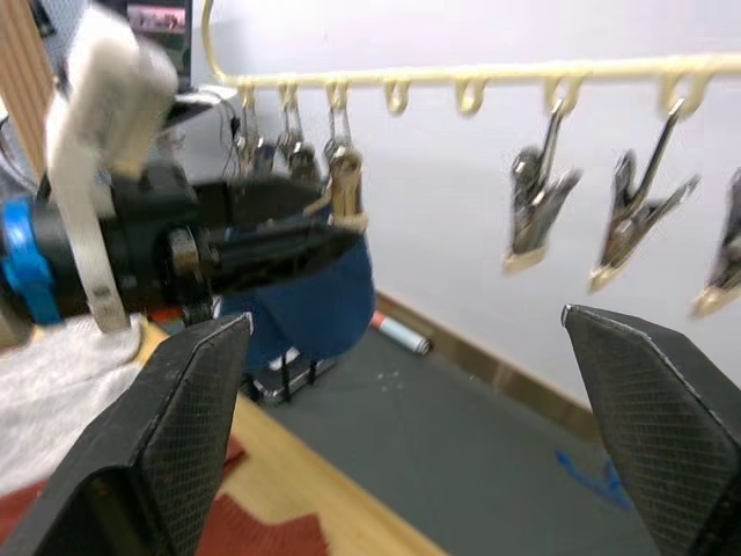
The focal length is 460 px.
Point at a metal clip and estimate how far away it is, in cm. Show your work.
Location: (538, 202)
Endpoints: (511, 177), (564, 201)
Span in the image = sqrt((564 - 511)^2 + (201 - 177)^2) = 58 px
True span: about 2.0 cm
Depth = focal length * true span / span in the image = 460 * 2.0 / 58 = 15.9 cm
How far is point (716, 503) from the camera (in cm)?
6.0
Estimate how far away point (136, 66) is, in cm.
13.1
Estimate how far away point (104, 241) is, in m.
0.162
